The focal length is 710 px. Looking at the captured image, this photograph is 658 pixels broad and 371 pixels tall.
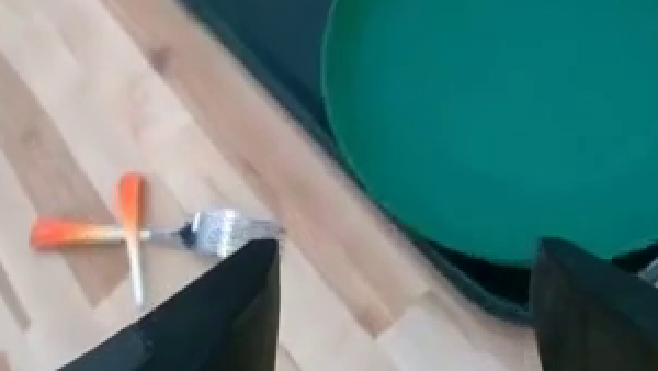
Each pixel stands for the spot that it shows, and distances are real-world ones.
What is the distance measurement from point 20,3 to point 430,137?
1.405 ft

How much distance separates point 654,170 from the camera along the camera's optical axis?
0.367m

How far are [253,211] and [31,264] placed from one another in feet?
0.610

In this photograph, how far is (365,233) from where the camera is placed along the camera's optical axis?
16.88 inches

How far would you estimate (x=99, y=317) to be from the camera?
0.490 metres

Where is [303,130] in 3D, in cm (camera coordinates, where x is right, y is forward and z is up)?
(-1.6, 45.9, 3.6)

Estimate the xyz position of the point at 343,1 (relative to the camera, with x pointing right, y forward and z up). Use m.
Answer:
(0.009, 0.437, 0.114)

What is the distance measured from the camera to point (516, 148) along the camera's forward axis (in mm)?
404

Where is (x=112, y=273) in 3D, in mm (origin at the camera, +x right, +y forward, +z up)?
(-149, 499, -60)

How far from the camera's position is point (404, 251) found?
0.417 meters

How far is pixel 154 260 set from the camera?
1.586 feet

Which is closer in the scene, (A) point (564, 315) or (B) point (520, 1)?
(A) point (564, 315)

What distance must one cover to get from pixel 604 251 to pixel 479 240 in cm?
6.2

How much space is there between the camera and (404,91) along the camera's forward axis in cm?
43.5

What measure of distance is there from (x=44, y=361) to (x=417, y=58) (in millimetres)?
325

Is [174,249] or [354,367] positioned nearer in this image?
[354,367]

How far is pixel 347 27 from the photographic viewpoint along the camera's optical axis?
0.438m

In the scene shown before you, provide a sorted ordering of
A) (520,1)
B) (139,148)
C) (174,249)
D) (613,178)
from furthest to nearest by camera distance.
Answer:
(139,148), (174,249), (520,1), (613,178)

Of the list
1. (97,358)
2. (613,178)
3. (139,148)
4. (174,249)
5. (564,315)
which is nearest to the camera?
(97,358)

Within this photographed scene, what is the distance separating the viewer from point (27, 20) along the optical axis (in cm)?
63.2

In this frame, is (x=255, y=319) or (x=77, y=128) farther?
(x=77, y=128)

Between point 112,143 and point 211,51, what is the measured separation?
103 mm
